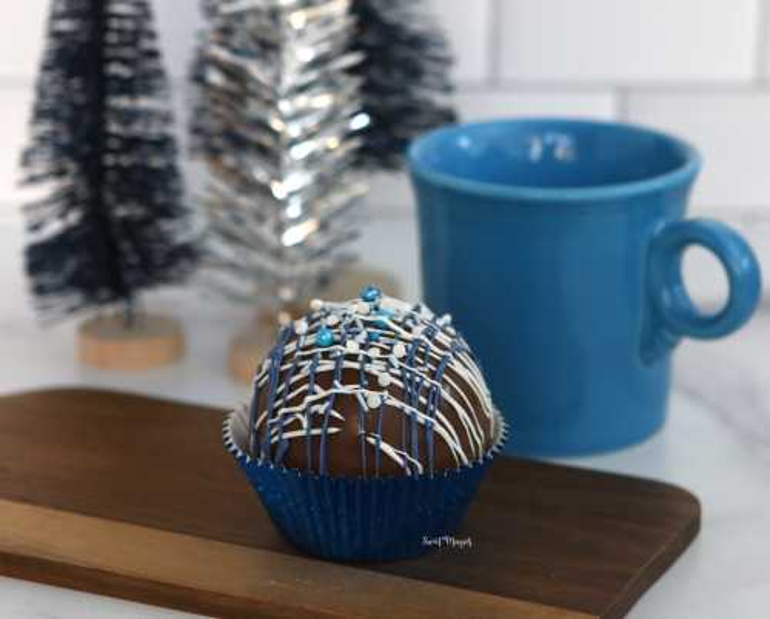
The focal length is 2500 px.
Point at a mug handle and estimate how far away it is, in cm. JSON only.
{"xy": [675, 288], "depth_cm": 72.4}
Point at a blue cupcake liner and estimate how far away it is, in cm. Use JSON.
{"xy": [359, 504], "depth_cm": 64.7}
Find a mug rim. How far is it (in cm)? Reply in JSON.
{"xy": [555, 191], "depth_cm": 70.0}
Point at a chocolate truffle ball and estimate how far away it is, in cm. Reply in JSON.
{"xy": [370, 393], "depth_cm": 64.4}
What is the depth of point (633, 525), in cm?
68.2
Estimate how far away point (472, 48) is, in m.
0.876
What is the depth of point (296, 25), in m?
0.769
